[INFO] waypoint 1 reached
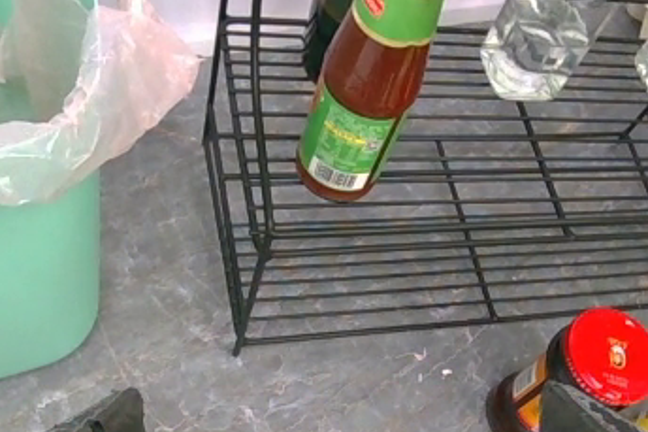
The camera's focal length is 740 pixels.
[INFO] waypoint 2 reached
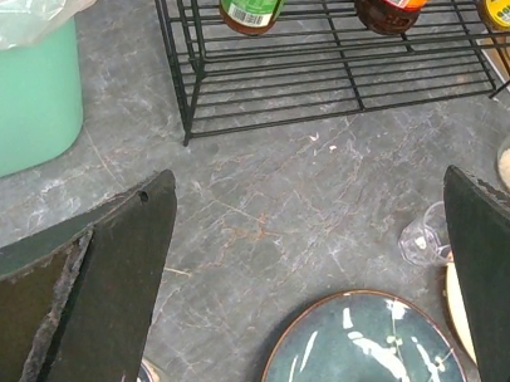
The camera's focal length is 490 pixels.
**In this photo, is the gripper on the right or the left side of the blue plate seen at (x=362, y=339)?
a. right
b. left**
b

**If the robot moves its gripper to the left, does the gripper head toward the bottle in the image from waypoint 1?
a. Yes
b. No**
b

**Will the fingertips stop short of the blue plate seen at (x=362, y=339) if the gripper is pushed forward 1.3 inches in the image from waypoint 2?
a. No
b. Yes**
b

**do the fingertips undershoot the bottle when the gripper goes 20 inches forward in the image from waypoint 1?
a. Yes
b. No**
b

